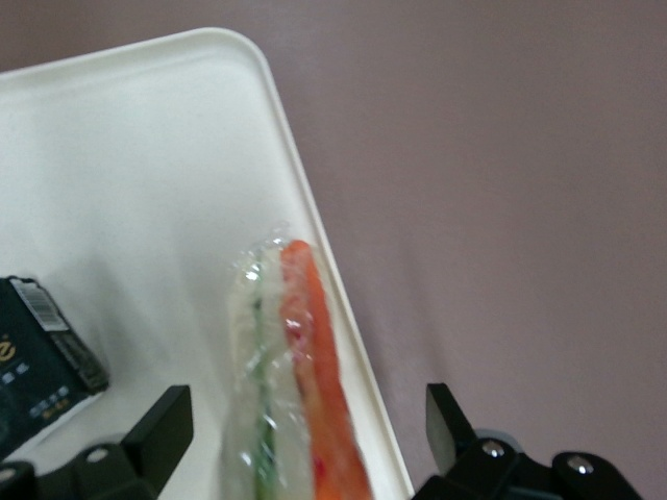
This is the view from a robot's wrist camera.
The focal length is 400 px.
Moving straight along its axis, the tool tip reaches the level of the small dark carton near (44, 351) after 3.2 centimetres.
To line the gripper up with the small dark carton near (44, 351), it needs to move 12.9 centimetres to the left.
